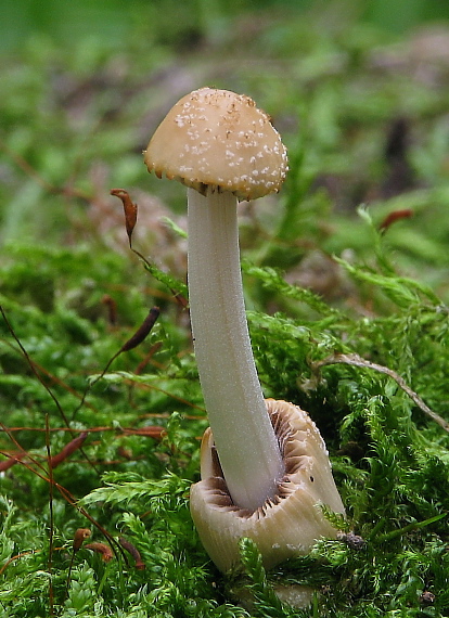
Let me check the distance from the mushroom stem seen at (229, 352) to the upturned mushroom cap seen at (279, 514). Measure in meters. Tell me briefly.

About 0.009 m apart.

Give the depth of the mushroom stem relative to the camera. Measure in meters. Tell me briefly.

0.055 m.

Tell me the distance from the viewpoint to the upturned mushroom cap seen at (279, 514). Measure in meters. Answer in a sentence.

The depth is 0.054 m.

What's the camera depth reading for the spot at pixel (238, 183) in meters? Tell me briefly.

Around 0.050 m.

Taking 0.1 m as the threshold, is the spot at pixel (309, 397) beyond it from the camera?

No

Camera-to-spot at pixel (420, 321) range in meters? Answer in a sentence.

It's about 0.070 m away.

